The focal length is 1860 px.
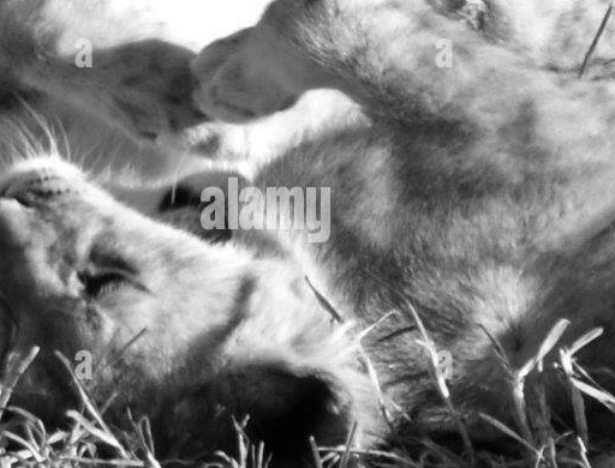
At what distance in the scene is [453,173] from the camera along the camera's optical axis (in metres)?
4.05

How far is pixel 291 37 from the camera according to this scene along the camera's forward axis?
4.20m

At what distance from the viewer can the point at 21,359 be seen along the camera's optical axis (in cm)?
378

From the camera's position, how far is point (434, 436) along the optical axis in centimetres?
397

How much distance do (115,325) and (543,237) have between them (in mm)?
934

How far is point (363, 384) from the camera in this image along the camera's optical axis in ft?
12.9

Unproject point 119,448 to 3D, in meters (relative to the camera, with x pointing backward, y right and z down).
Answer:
(-3.62, -0.37, 0.42)

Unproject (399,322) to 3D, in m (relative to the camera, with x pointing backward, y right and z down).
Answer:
(-4.03, 0.20, 0.19)

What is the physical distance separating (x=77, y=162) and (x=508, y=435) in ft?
4.19

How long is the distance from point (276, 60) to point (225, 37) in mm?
210

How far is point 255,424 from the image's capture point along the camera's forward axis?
380 centimetres

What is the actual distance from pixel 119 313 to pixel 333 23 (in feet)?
2.77

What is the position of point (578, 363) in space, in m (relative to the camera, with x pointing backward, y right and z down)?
(-3.93, 0.57, 0.27)

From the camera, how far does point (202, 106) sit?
433cm

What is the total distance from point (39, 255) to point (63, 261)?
52mm

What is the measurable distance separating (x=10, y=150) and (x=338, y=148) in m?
0.86

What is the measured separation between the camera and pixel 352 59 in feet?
13.6

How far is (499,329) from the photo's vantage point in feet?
13.0
